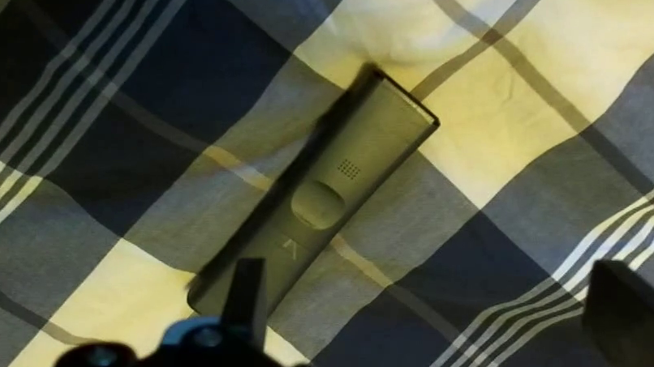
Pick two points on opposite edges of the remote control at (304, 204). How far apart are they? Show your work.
Physical span ≈ 4.6 cm
Edges: (277, 180), (336, 232)
Span in the image = sqrt((336 - 277)^2 + (232 - 180)^2) = 79 px
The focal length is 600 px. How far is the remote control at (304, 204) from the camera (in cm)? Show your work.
Depth = focal length * physical span / span in the image = 600 * 4.6 / 79 = 34.9 cm
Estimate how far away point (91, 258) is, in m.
0.368
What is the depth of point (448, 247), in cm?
36.5
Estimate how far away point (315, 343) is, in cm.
38.9
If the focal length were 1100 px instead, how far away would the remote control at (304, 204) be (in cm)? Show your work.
Depth = focal length * physical span / span in the image = 1100 * 4.6 / 79 = 64.1 cm
